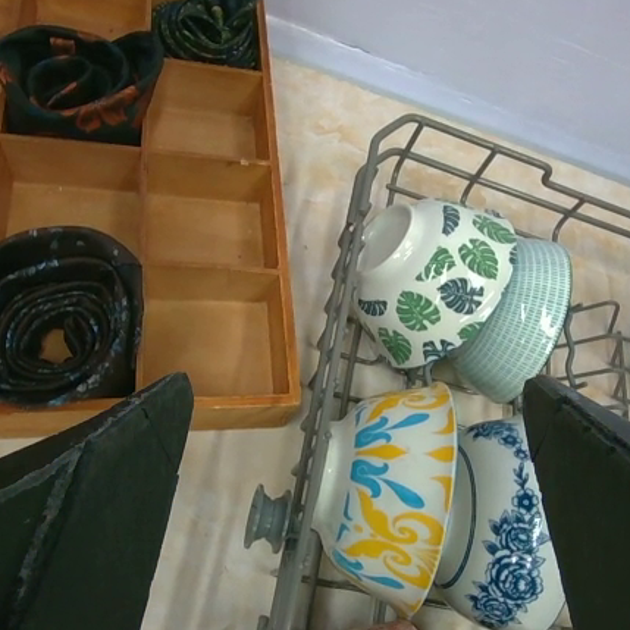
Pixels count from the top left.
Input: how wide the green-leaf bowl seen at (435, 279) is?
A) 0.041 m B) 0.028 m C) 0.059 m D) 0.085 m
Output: D
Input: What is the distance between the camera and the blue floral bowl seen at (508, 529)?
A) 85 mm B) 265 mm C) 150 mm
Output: B
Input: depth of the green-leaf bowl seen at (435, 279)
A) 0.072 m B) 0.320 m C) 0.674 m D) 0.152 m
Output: B
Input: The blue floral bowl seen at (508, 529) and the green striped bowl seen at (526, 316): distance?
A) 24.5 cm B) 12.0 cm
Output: B
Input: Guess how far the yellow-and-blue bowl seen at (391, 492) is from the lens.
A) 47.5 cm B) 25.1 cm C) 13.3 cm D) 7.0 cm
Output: B
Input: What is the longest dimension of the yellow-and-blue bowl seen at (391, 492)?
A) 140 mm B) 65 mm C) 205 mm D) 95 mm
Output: D
